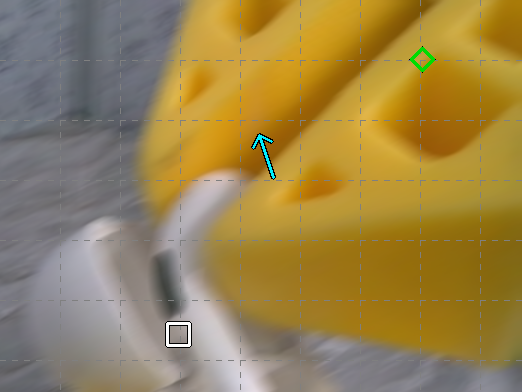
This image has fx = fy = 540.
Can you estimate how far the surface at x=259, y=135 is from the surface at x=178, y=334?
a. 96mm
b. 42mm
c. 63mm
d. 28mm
d
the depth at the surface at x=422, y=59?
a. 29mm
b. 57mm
b
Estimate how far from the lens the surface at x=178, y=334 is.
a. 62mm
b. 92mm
a
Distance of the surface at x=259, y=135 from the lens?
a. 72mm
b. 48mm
a
